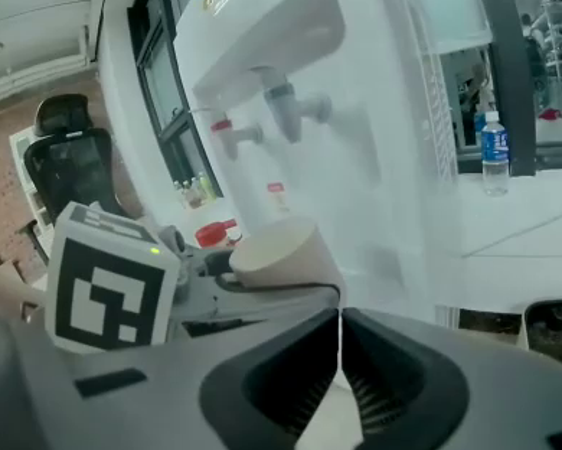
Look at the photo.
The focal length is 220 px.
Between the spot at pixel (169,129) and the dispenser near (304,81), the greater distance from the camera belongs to the spot at pixel (169,129).
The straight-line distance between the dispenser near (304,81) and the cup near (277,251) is 15.6 centimeters.
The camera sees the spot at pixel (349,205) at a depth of 21.6 centimeters.
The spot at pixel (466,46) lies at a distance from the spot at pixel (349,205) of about 67.3 centimeters.
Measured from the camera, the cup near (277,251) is 16.9 centimeters away.
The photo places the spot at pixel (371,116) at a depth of 12.9 centimeters.
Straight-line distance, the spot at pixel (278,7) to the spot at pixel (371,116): 11.5 centimeters.
